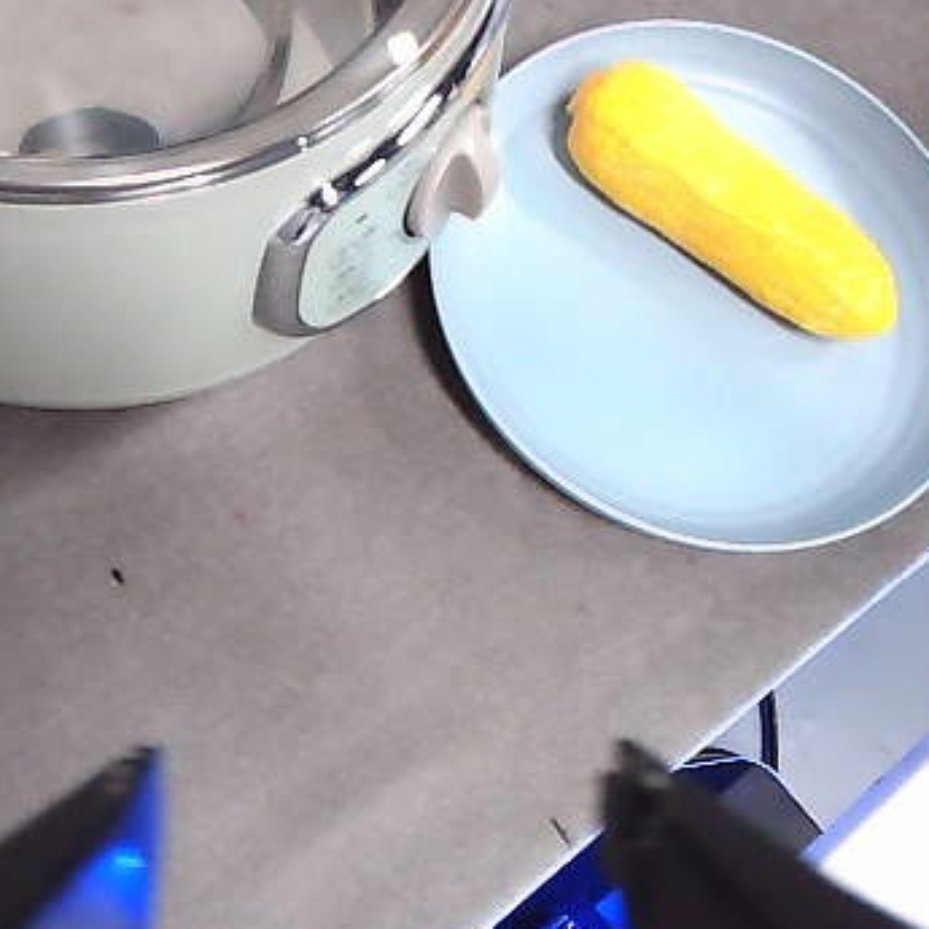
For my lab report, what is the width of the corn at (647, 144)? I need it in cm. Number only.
4.2

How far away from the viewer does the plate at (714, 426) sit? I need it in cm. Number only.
41.5

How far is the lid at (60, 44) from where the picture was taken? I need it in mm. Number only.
406

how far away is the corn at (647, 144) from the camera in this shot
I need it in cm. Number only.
41.7

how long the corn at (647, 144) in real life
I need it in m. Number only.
0.133

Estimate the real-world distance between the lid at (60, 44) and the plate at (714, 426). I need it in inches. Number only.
9.9

